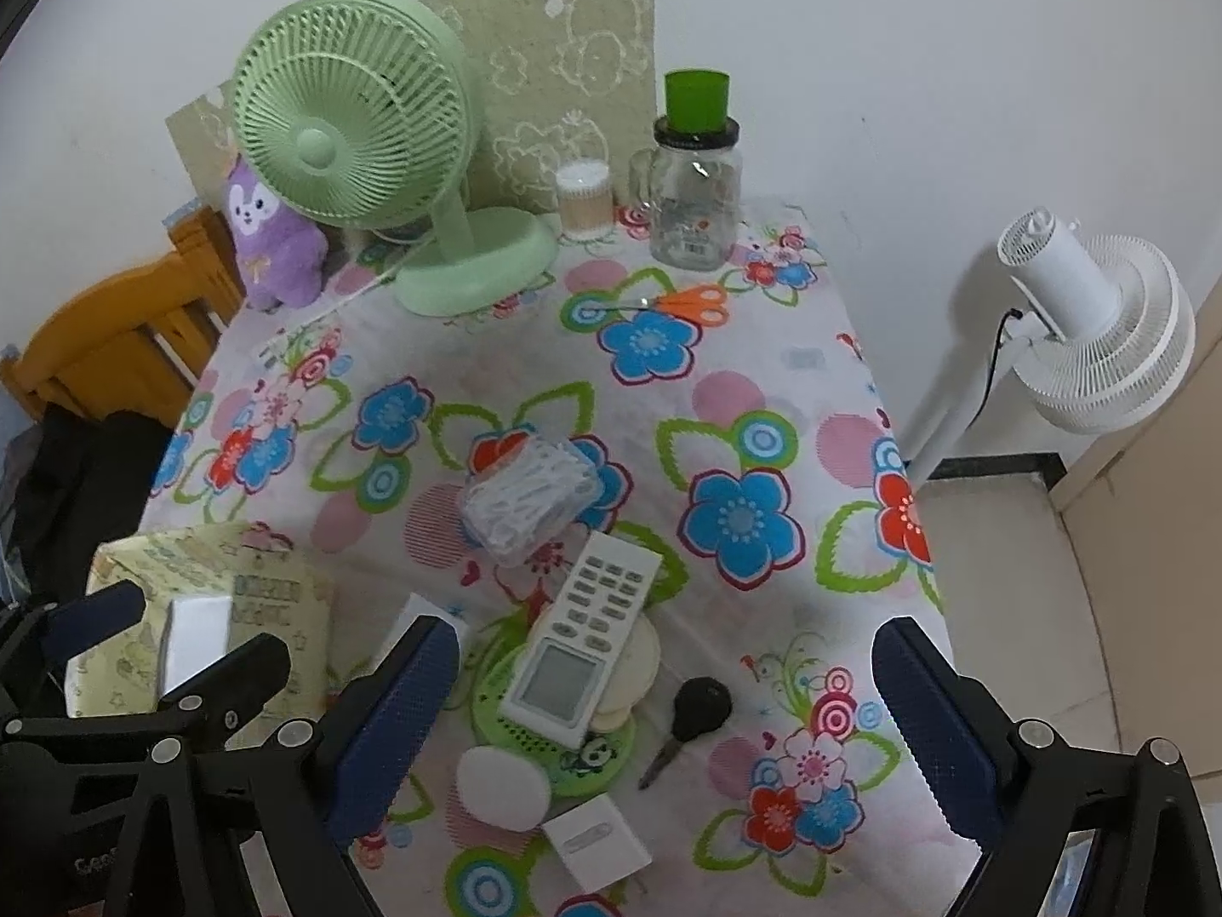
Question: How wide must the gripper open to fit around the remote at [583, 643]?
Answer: 4.8 cm.

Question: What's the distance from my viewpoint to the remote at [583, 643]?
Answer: 25.8 cm.

